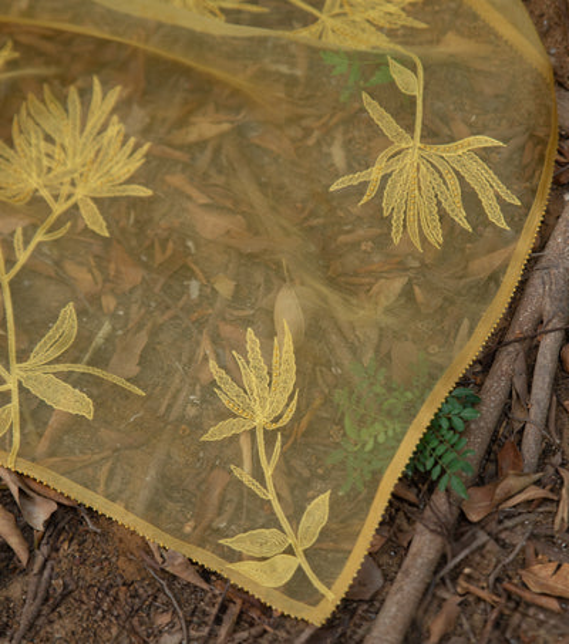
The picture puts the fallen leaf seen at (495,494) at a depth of 0.981 metres.
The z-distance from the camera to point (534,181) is 1.076 metres.
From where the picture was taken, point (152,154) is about 1.082 metres away.
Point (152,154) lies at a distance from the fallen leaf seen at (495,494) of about 0.480 metres.
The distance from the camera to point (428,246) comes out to 1.043 metres.
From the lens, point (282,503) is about 0.973 metres away.
